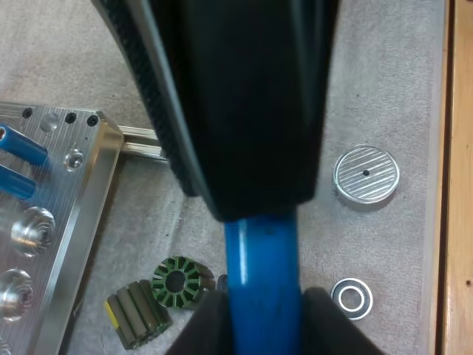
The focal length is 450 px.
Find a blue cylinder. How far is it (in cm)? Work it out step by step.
Pixel: (15, 143)
Opposite edges: (16, 155), (25, 136)
Span in the image = √((25 - 16)² + (155 - 136)²) = 21 px
Actual span ≈ 1.6 cm
Distance from the camera = focal length × actual span / span in the image = 450 × 1.6 / 21 = 34.3 cm
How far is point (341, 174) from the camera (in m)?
0.34
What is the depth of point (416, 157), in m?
0.36
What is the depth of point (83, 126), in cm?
37.3
